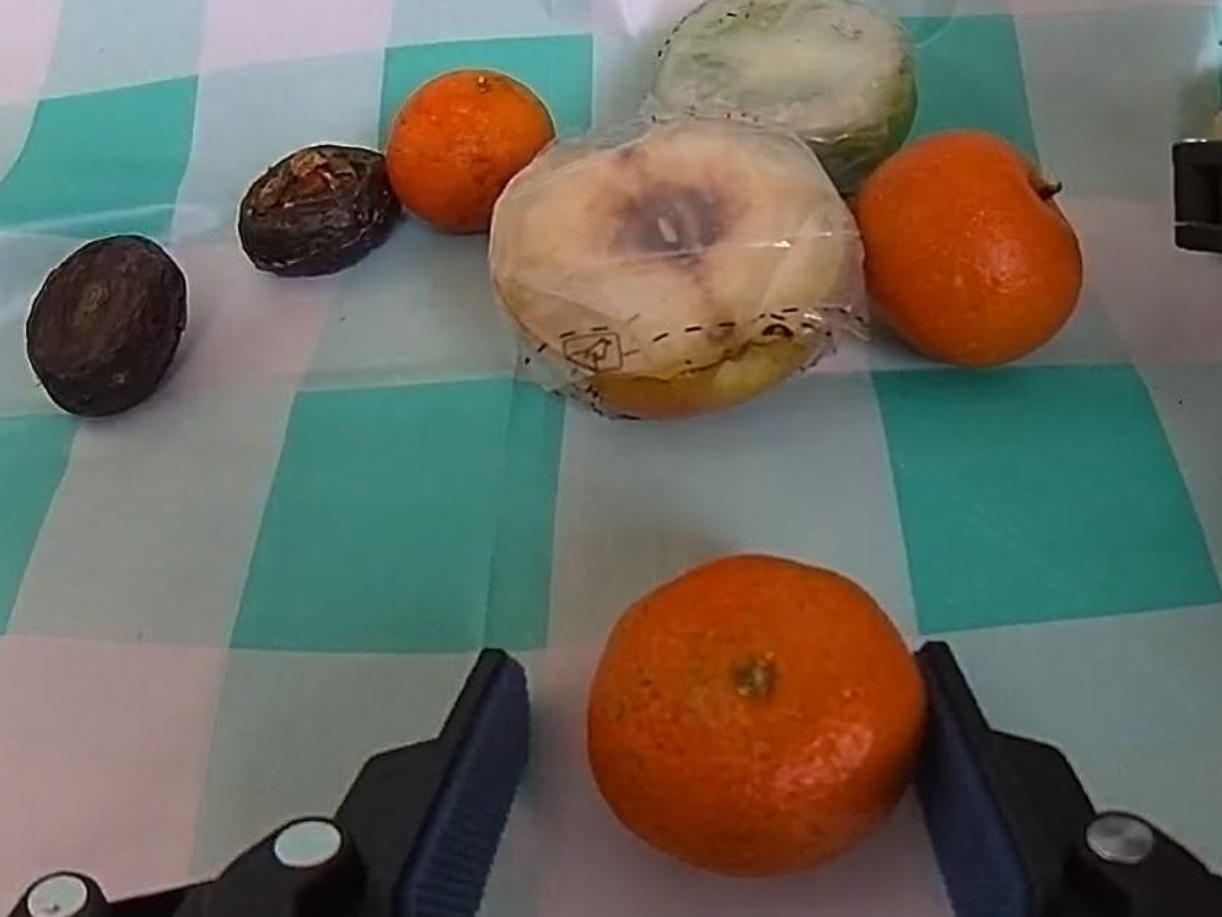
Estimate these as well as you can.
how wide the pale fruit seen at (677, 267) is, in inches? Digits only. 2
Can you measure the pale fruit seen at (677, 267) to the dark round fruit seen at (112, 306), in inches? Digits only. 5
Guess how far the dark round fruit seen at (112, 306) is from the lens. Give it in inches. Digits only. 6
